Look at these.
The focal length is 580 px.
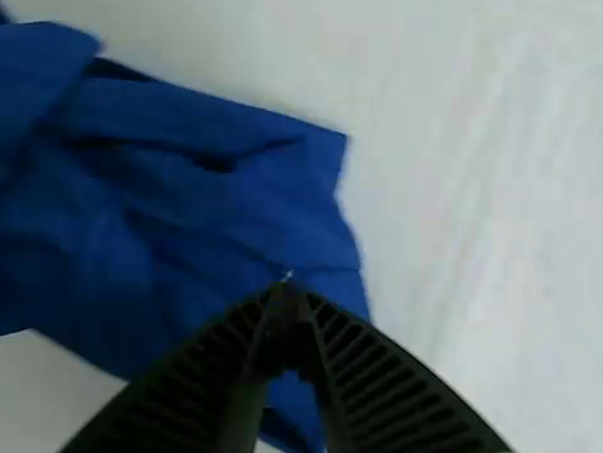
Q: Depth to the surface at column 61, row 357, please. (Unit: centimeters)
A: The depth is 22.2 cm.
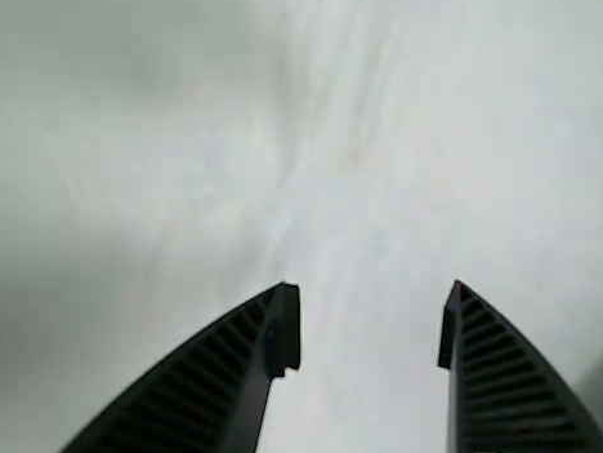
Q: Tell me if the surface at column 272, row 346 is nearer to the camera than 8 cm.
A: No
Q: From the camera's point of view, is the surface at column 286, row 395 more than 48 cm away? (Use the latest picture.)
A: No
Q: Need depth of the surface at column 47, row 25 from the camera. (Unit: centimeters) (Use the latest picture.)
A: Around 15.5 cm.
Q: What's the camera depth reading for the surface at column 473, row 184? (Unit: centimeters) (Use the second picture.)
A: Roughly 16.9 cm.
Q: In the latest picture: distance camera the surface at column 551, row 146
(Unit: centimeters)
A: 16.4 cm from the camera.
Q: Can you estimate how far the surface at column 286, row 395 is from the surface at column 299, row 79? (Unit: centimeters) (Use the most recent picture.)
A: They're about 11.0 cm apart.
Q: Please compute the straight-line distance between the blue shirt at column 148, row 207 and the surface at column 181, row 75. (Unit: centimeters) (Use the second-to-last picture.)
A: Approximately 4.7 cm.
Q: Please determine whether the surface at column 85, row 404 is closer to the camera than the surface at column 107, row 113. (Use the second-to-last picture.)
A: No
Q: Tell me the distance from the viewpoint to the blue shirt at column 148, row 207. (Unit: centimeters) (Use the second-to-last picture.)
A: Looks like 18.6 cm.
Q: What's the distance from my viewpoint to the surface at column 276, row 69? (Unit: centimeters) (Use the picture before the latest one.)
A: Somewhere near 19.3 cm.
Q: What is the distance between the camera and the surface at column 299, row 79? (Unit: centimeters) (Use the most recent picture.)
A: About 15.9 cm.
